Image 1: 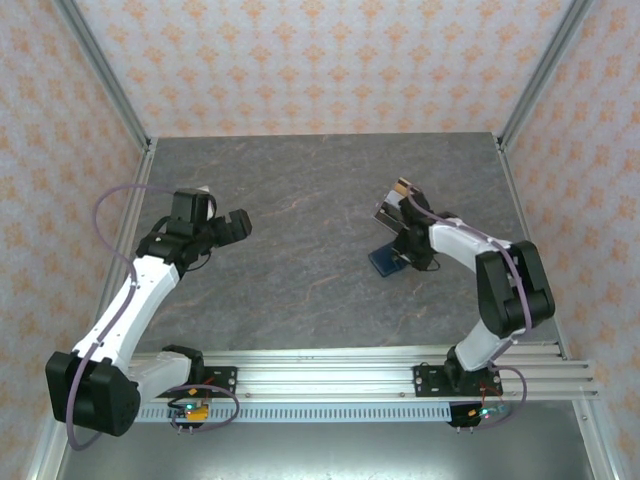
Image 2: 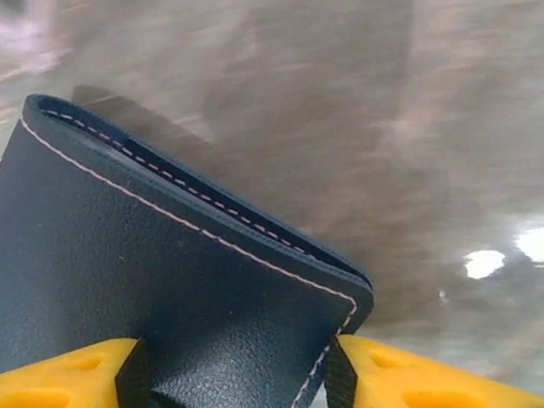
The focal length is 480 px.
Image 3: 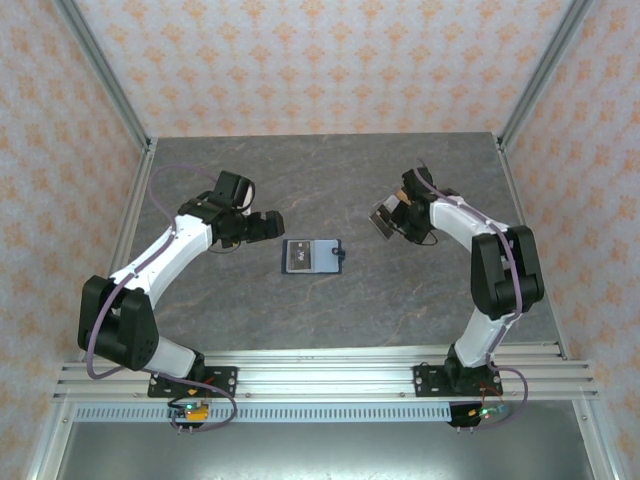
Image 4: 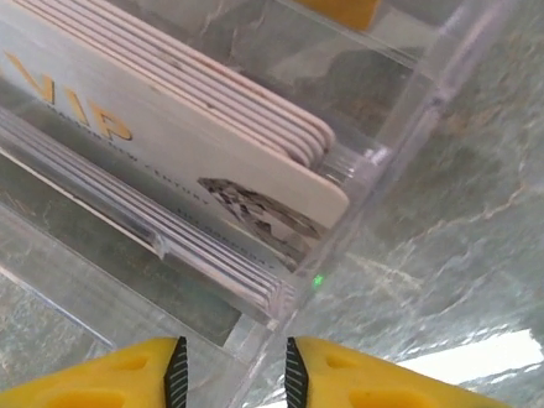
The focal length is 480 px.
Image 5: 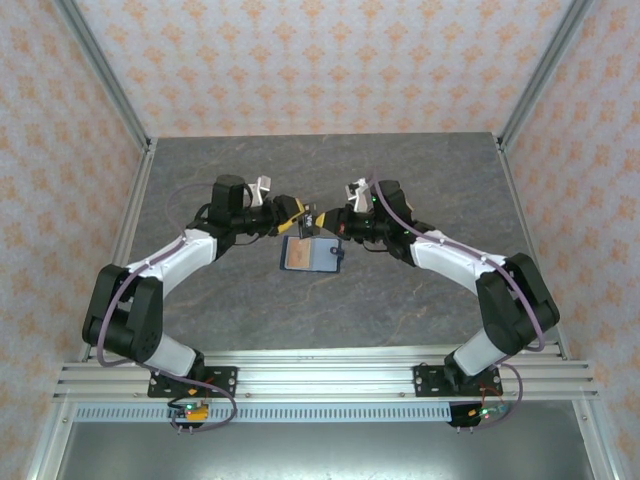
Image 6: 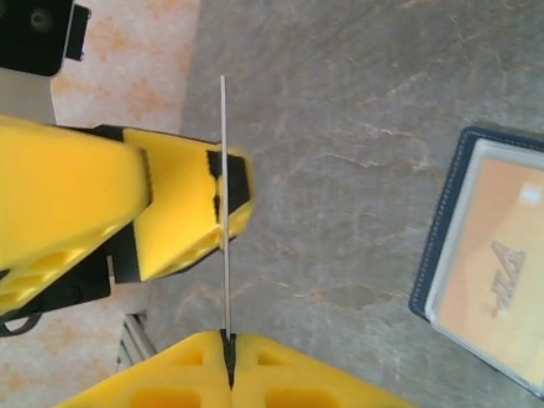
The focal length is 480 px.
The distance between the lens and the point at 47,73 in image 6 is 17.4 centimeters.
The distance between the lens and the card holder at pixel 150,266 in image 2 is 8.6 centimeters.
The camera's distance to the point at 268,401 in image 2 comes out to 9.3 centimeters.
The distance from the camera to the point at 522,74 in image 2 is 8.5 centimeters.
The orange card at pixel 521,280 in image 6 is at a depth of 21.7 centimeters.
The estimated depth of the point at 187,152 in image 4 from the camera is 7.6 centimeters.
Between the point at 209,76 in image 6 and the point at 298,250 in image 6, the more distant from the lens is the point at 209,76 in image 6.
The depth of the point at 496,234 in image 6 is 22.8 centimeters.
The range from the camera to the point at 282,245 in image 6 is 39.3 centimeters.
